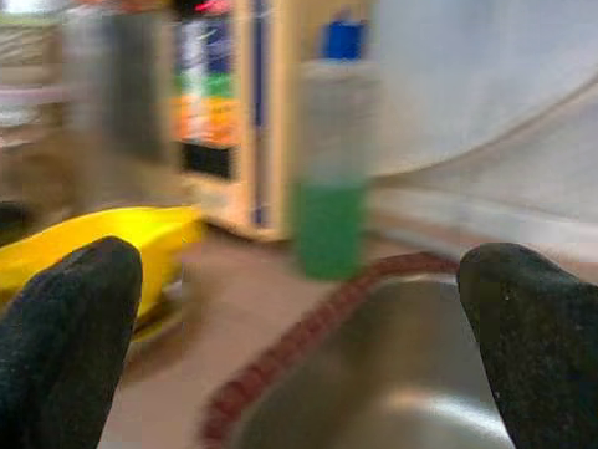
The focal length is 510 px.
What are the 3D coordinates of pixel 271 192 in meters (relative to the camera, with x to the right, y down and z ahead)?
(-0.023, -0.027, 0.415)

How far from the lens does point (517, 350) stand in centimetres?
8.2

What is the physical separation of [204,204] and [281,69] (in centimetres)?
14.7

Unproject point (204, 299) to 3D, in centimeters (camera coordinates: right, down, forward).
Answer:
(-7.2, 5.7, 37.3)

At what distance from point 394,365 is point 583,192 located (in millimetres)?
228

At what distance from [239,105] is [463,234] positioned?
264 millimetres

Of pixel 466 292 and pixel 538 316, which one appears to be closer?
pixel 538 316

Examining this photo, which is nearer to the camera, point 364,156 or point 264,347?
point 264,347

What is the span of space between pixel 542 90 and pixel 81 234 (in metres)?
0.405

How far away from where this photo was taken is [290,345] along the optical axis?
0.331 m

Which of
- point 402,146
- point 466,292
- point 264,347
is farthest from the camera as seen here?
point 402,146

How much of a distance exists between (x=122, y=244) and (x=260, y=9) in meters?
0.318

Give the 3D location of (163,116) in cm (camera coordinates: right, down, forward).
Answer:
(-11.8, -9.5, 42.8)

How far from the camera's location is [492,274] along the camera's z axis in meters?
0.090

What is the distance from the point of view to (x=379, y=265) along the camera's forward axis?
451 millimetres

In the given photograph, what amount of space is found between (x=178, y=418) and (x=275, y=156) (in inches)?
8.61

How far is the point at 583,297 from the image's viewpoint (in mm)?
73

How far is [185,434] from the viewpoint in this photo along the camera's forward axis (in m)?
0.248

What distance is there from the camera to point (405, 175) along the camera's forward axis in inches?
21.10

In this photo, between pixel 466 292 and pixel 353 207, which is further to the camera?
pixel 353 207

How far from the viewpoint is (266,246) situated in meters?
0.462

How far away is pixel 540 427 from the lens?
7.7 cm

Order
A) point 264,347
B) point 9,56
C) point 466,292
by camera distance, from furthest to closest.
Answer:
point 9,56 → point 264,347 → point 466,292
